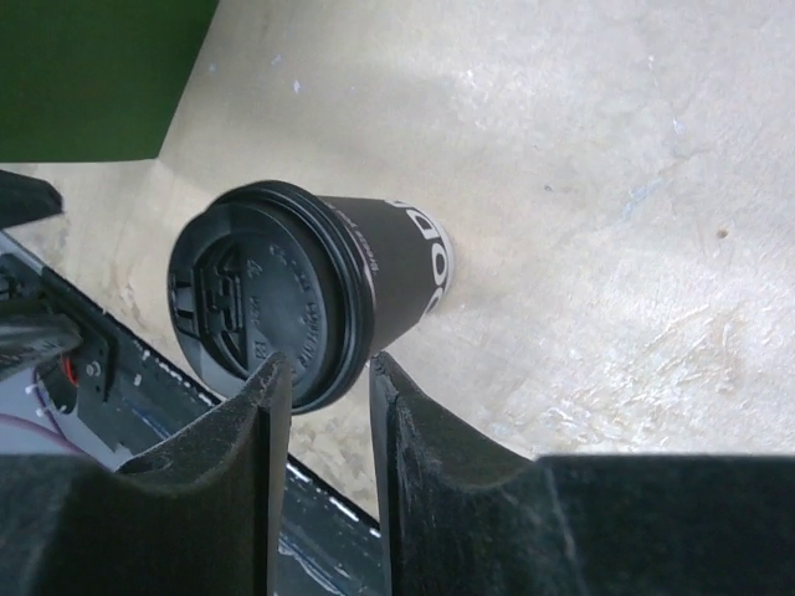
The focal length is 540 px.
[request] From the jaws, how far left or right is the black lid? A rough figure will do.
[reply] 3 cm to the left
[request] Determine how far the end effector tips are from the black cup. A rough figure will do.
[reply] 4 cm
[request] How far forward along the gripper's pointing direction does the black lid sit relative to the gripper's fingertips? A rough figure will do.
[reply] 5 cm
